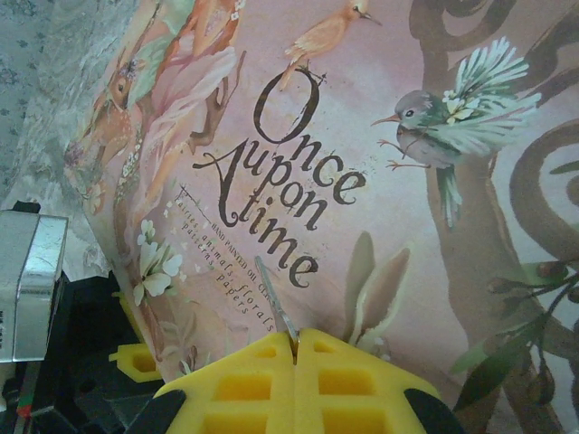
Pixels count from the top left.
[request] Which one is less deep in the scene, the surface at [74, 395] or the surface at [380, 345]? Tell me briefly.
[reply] The surface at [380, 345].
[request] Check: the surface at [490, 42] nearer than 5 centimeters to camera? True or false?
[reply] False.
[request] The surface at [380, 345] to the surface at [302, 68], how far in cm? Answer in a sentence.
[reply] That's roughly 9.4 centimeters.
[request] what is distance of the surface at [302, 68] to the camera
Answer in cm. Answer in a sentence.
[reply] The depth is 12.4 centimeters.
